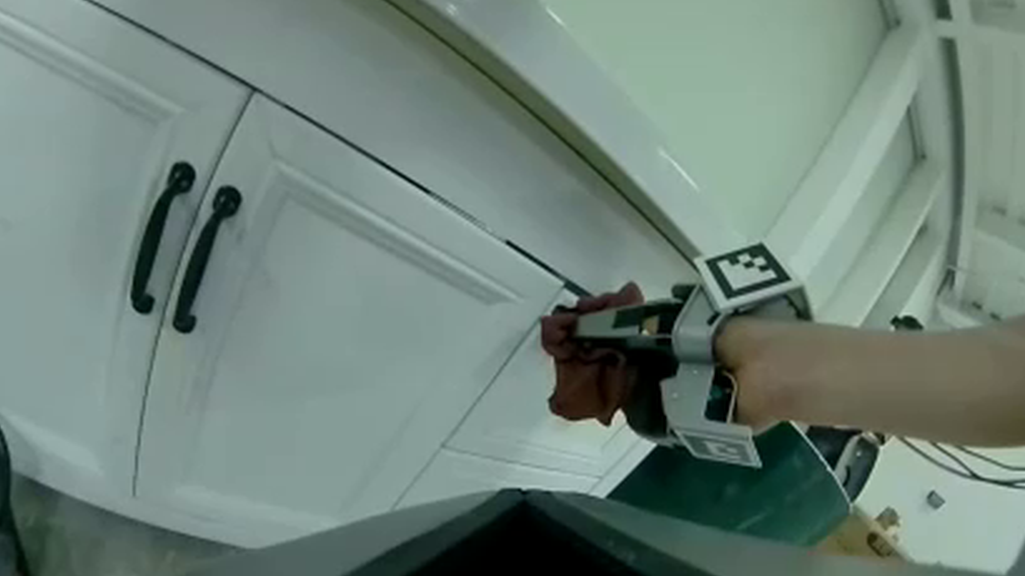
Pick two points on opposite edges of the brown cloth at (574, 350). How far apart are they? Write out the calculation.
Actual size ≈ 6.8 cm
Edges: (545, 349), (623, 354)
Size in pixels = √((623 - 545)² + (354 - 349)²) = 78 px
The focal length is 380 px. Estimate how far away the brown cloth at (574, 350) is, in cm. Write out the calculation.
Depth = focal length · actual size / size in pixels = 380 · 6.8 / 78 = 33.1 cm
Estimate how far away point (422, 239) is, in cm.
28.1
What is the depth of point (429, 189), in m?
0.264
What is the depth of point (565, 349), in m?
0.334
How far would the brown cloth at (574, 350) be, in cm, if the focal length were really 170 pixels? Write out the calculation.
Depth = focal length · actual size / size in pixels = 170 · 6.8 / 78 = 14.8 cm
